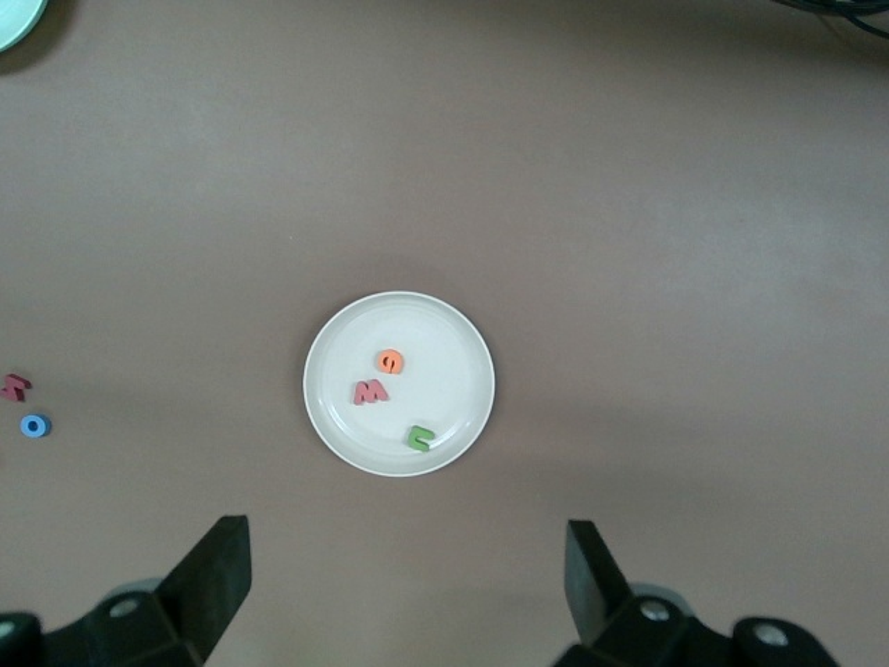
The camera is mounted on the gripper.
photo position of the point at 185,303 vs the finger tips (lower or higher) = Higher.
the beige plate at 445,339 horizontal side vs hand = Right.
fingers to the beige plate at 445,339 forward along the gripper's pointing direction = 41 cm.
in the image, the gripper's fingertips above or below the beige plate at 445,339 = Below.
